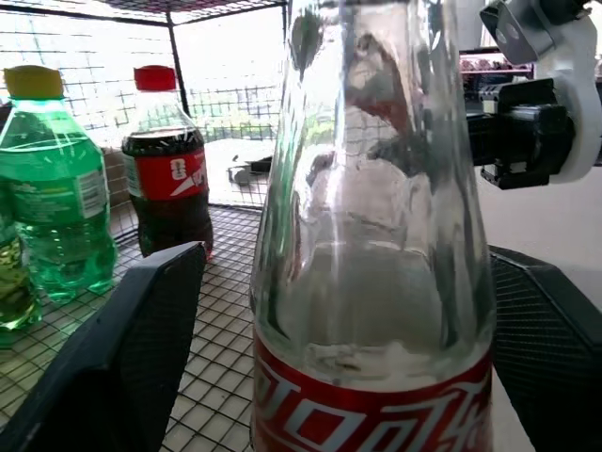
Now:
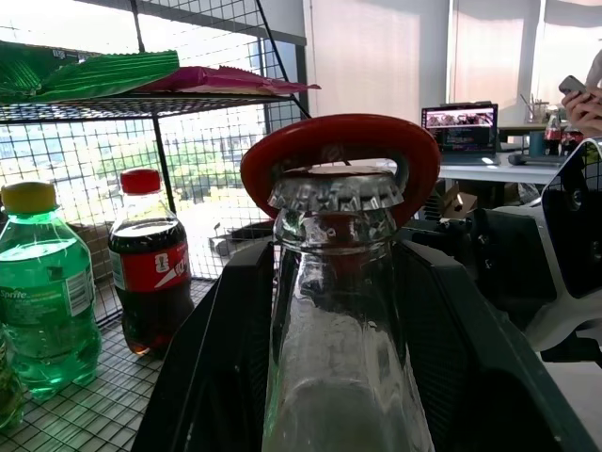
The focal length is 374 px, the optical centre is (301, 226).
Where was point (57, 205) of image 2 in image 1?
[66, 97]
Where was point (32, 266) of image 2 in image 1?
[41, 159]
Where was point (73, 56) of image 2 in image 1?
out of view
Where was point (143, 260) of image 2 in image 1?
[158, 164]
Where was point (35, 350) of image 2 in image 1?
[49, 251]
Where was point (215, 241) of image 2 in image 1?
[234, 170]
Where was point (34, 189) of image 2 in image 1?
[39, 73]
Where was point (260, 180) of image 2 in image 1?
moved
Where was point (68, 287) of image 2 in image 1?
[80, 186]
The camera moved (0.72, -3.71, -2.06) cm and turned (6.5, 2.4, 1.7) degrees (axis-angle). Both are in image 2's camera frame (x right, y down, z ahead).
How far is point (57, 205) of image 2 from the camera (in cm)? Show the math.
In image 1: (66, 97)
Lens distortion: small
With the camera's turn undone = (66, 97) rotated by (-6.5, -2.4, -1.7) degrees = (48, 147)
Parallax in y = 147 - 205 = -58 px
Pixels from centre = 147 - 226 = -79 px
Depth = (focal length * move down - pixels from centre * move ahead) / parallax = (374 * (-3.71) - (-79) * (-2.06)) / (-58) = (-1387.54 - 162.74) / (-58) = -1550.28 / (-58) = 26.7 cm
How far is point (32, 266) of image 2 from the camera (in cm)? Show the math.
In image 1: (41, 159)
Lens distortion: small
With the camera's turn undone = (41, 159) rotated by (-6.5, -2.4, -1.7) degrees = (19, 209)
Parallax in y = 209 - 266 = -57 px
Pixels from centre = 209 - 226 = -17 px
Depth = (focal length * move down - pixels from centre * move ahead) / parallax = (374 * (-3.71) - (-17) * (-2.06)) / (-57) = (-1387.54 - 35.02) / (-57) = -1422.56 / (-57) = 25.0 cm
